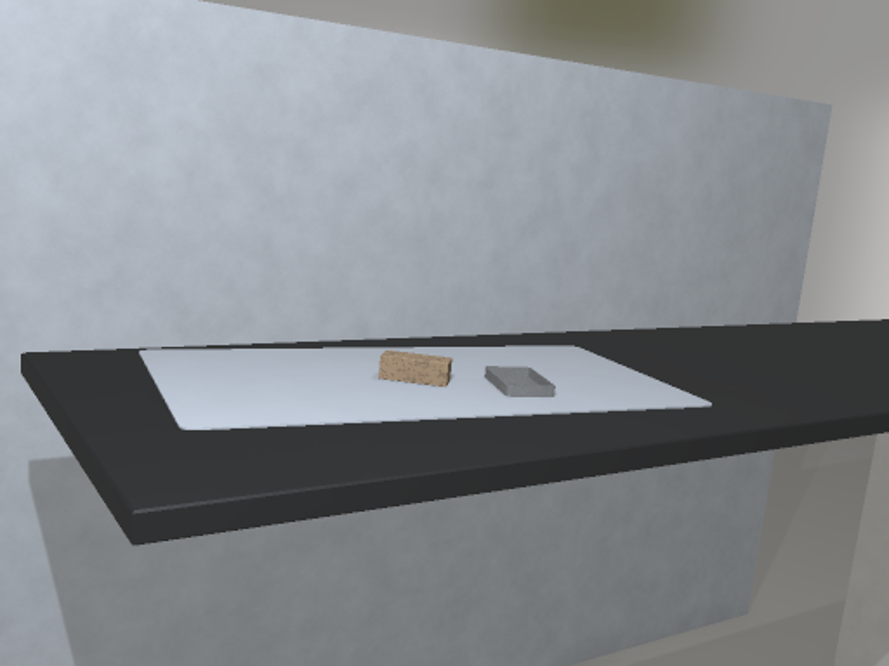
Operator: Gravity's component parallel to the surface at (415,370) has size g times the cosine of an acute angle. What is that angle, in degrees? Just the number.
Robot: 1
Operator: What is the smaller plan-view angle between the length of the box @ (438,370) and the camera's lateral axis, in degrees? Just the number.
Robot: 9
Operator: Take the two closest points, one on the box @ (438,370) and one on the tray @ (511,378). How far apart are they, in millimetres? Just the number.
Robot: 51
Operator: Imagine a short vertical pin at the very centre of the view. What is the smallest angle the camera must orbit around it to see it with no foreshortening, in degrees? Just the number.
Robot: 11
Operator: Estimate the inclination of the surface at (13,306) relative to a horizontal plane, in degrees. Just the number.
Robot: 90
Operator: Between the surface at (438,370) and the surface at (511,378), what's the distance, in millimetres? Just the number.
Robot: 113
